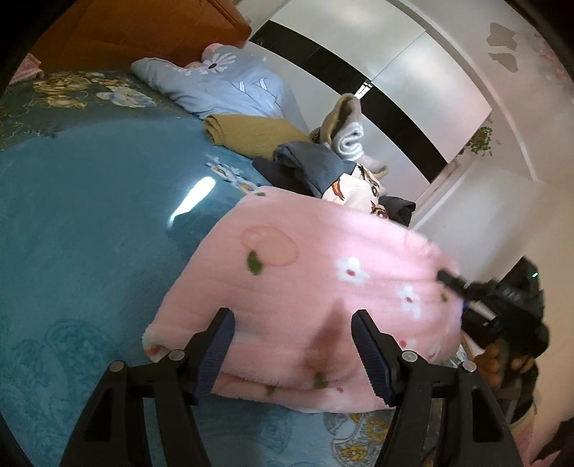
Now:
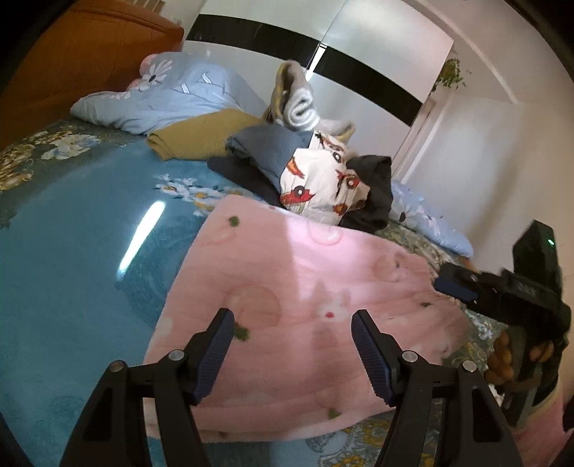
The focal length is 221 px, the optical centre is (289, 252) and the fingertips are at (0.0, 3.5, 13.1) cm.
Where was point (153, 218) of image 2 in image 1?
[204, 189]
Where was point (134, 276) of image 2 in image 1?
[186, 230]
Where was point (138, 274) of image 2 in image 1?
[190, 231]
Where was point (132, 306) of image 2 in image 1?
[182, 257]
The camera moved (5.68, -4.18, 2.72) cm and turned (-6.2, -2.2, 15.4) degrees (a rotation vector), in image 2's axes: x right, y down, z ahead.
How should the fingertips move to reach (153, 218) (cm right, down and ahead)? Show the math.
In image 1: (204, 189)
Lens distortion: too large to triangulate
Depth ≈ 27.3 cm
Right of the camera ≈ -19.7 cm
Down from the camera ≈ -4.9 cm
Offset = (right, down, depth) - fingertips = (-19.7, -4.9, 27.3) - (0.0, 3.5, 13.1) = (-19.7, -8.4, 14.2) cm
Between the fingers? no
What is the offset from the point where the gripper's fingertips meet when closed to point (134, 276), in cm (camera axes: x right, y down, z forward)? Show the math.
In image 1: (186, 230)
Lens distortion: too large to triangulate
Depth ≈ 19.2 cm
Right of the camera ≈ -16.5 cm
Down from the camera ≈ 2.5 cm
Offset = (right, down, depth) - fingertips = (-16.5, 2.5, 19.2) - (0.0, 3.5, 13.1) = (-16.5, -1.0, 6.1) cm
Between the fingers? no
